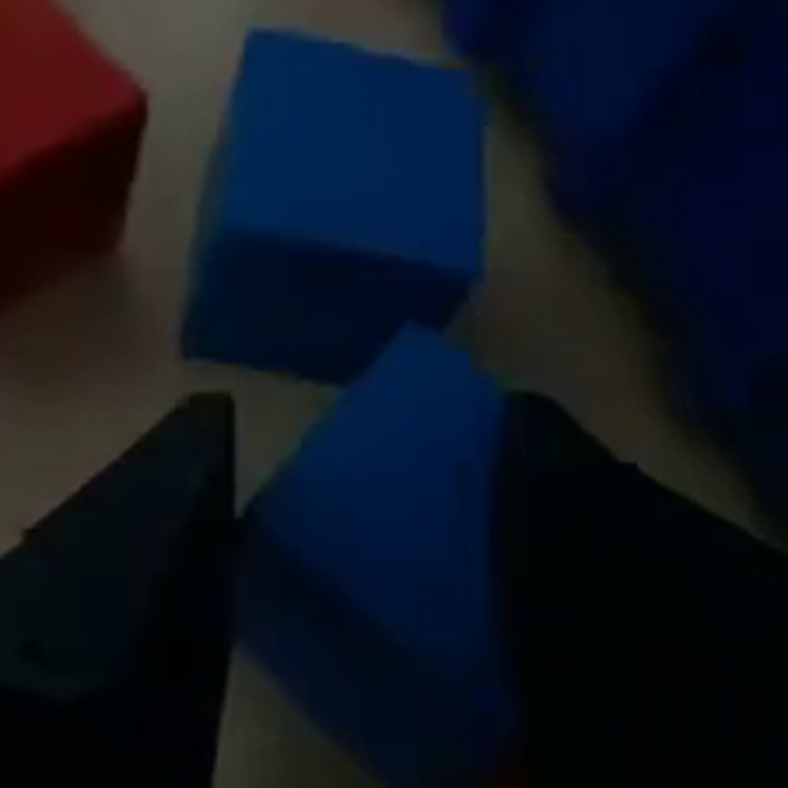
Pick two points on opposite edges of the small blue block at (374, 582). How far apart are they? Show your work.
True size ≈ 4.2 cm
Opposite edges: (367, 374), (382, 780)
Apparent size = √((382 - 367)² + (780 - 374)²) = 406 px
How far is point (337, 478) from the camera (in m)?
0.109
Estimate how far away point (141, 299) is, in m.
0.144
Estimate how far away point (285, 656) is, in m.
0.117
